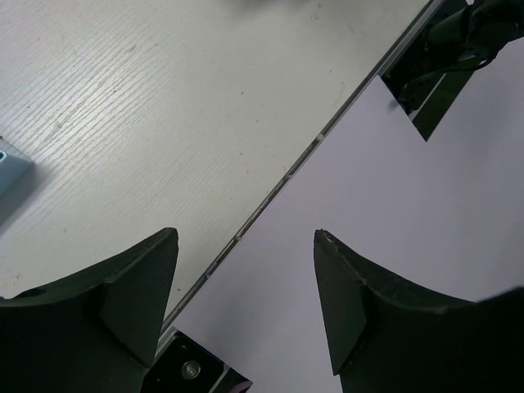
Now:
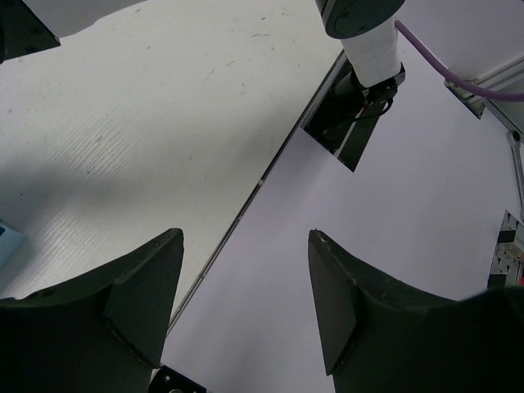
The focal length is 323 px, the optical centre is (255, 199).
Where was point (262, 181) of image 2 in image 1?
[322, 136]
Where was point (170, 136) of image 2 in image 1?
[221, 59]
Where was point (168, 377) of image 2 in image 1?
[184, 347]
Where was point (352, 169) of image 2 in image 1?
[425, 139]
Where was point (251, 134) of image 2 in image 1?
[319, 74]
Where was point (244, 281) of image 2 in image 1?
[282, 252]
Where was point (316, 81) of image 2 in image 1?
[408, 17]
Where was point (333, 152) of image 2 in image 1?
[409, 113]
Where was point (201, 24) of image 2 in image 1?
out of view
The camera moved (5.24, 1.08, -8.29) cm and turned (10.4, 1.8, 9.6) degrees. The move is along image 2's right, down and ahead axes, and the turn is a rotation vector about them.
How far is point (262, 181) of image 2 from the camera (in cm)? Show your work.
Match in image 1: (322, 136)
Lens distortion: small
Corrected for the turn = (322, 136) rotated by (-10.4, -1.8, -9.6) degrees = (304, 186)
Shift in x = 304 - 262 = 42 px
Pixels from centre = 304 - 255 = 49 px
Depth = (focal length * move right - pixels from centre * move ahead) / shift = (323 * 5.24 - 49 * (-8.29)) / 42 = (1692.52 - (-406.21)) / 42 = 2098.73 / 42 = 50.0 cm
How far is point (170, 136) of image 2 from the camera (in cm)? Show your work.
Match in image 1: (221, 59)
Lens distortion: small
Corrected for the turn = (221, 59) rotated by (-10.4, -1.8, -9.6) degrees = (196, 131)
Shift in x = 196 - 170 = 26 px
Pixels from centre = 196 - 255 = -59 px
Depth = (focal length * move right - pixels from centre * move ahead) / shift = (323 * 5.24 - (-59) * (-8.29)) / 26 = (1692.52 - 489.11) / 26 = 1203.41 / 26 = 46.3 cm
